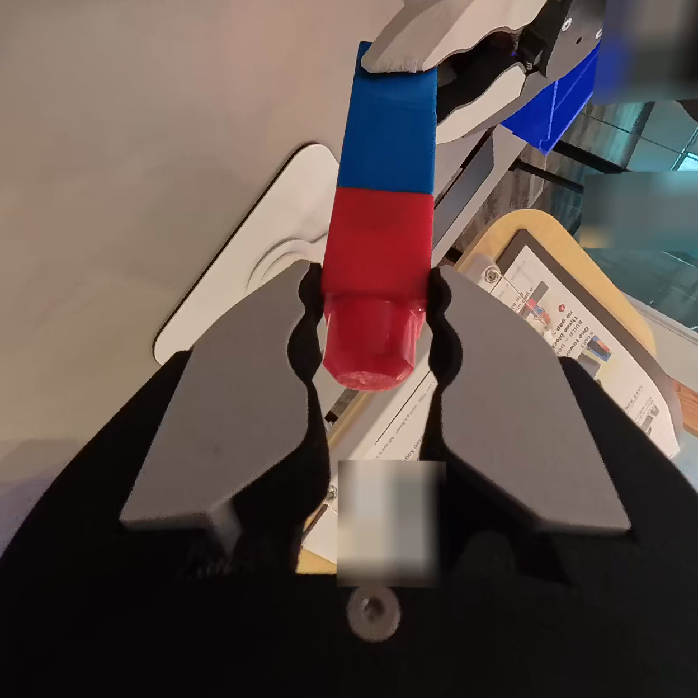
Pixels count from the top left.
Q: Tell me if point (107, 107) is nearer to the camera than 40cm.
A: Yes.
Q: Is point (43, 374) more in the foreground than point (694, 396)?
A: Yes.
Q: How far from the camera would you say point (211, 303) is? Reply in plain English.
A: 37.9cm, roughly.
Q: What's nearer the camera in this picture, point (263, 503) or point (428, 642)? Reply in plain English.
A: Point (428, 642), I think.
